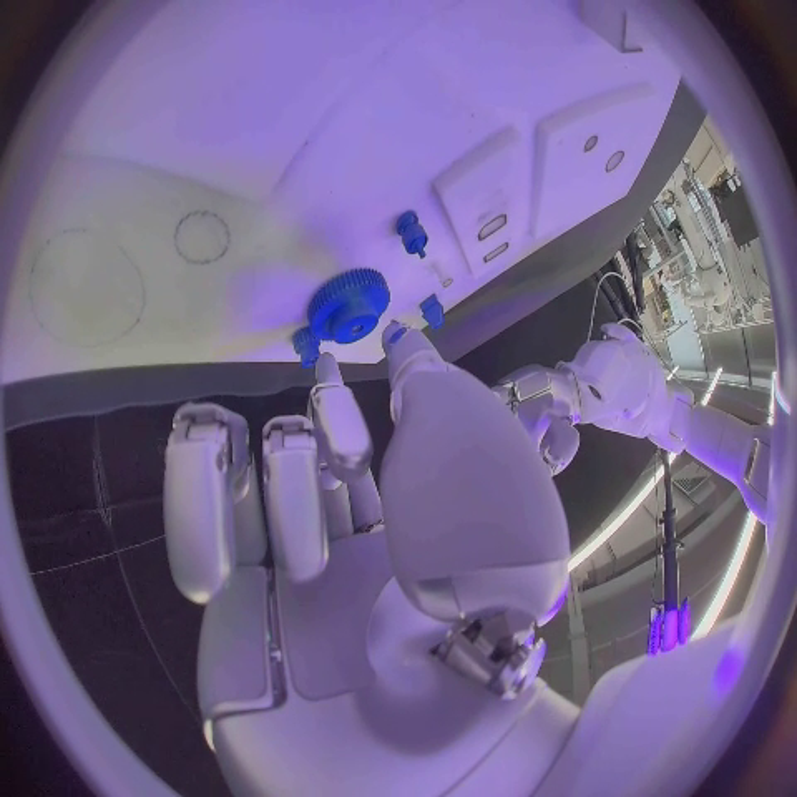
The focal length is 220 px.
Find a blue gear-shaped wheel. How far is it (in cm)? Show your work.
Location: (349, 306)
Opposite edges: (317, 337), (381, 274)
Size in pixels = sqrt((381 - 317)**2 + (337 - 274)**2) = 90 px
Real size ~ 5.7 cm
Depth = focal length * real size / size in pixels = 220 * 5.7 / 90 = 13.9 cm
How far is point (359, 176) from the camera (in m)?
0.078
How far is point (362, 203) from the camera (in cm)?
9.2
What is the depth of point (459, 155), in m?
0.082
